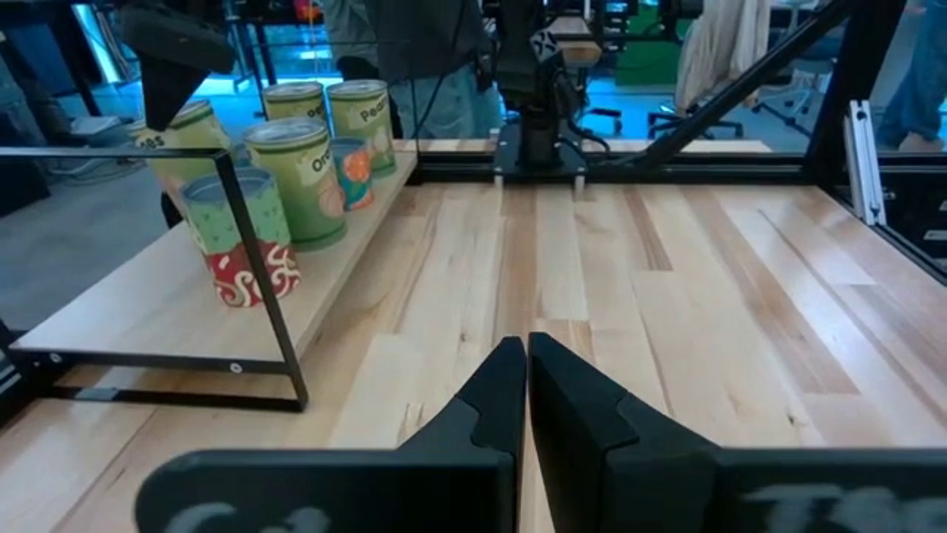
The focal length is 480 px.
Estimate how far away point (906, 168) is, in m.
0.61
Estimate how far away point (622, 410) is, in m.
0.07
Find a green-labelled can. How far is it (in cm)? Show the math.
Location: (290, 98)
Opposite edges: (264, 101), (323, 101)
Size in pixels = 323 - 264 = 59 px
Real size ≈ 5.9 cm
Depth = focal length · real size / size in pixels = 480 · 5.9 / 59 = 48.0 cm
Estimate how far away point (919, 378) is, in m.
0.34
